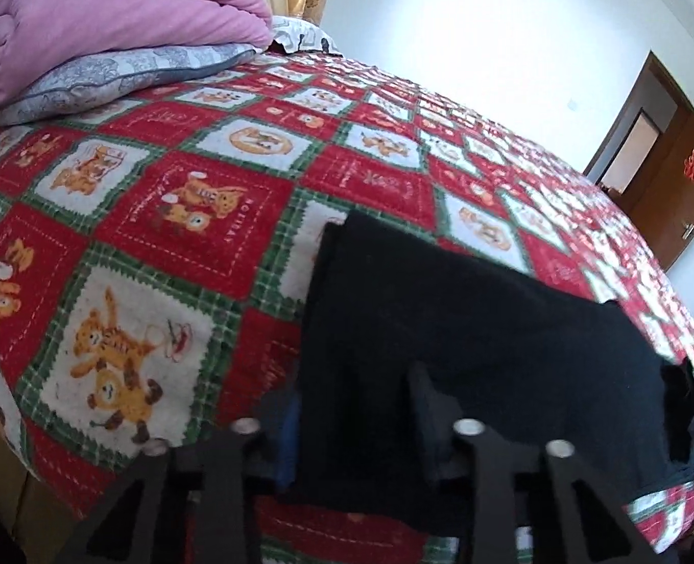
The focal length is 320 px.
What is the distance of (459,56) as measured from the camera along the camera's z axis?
169.8 cm

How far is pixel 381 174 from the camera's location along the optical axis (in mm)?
241

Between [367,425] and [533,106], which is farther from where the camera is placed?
[533,106]

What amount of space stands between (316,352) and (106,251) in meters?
0.117

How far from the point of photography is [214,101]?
26.5 cm

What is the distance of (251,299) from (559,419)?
15.9 centimetres

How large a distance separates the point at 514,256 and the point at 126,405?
0.887 ft

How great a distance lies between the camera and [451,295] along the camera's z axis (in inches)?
5.21

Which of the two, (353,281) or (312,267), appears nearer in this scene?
(353,281)

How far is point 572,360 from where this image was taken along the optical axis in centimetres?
13.5

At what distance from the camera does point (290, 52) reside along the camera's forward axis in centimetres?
67.0

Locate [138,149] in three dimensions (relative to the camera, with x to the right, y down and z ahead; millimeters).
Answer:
(-149, -95, 172)

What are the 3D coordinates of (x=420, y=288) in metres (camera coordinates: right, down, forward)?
(0.031, 0.003, 0.129)

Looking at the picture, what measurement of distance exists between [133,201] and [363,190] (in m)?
0.152

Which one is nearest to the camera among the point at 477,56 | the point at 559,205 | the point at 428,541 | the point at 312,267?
the point at 428,541

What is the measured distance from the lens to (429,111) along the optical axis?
59.4cm

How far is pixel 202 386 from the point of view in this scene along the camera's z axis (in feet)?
0.355

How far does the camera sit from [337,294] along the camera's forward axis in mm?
123

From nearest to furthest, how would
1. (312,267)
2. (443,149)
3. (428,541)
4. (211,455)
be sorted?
1. (211,455)
2. (428,541)
3. (312,267)
4. (443,149)

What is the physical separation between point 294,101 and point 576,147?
2.685 metres

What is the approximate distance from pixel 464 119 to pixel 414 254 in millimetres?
814

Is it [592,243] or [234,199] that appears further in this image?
[592,243]

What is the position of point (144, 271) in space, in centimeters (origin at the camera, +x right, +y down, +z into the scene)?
(-9.5, -0.6, 12.4)
